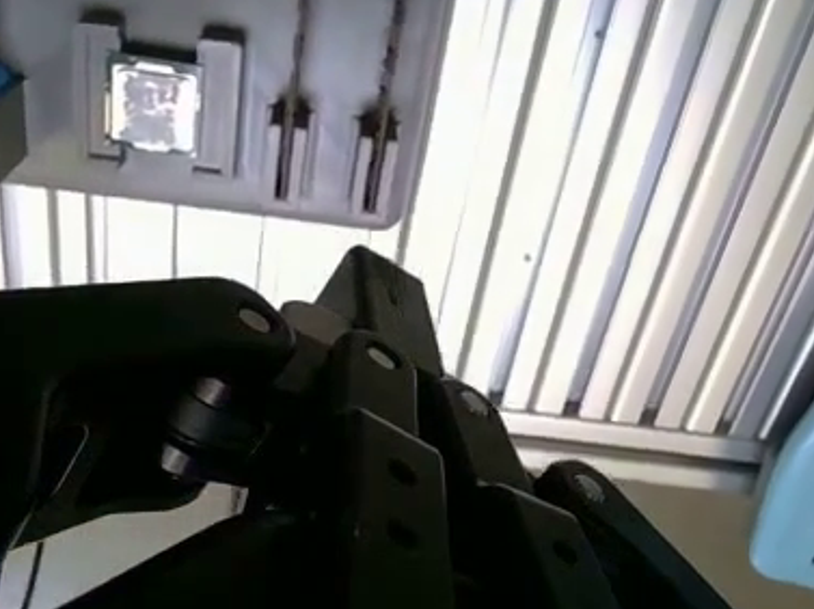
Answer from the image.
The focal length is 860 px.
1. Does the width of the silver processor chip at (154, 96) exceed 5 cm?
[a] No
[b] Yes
a
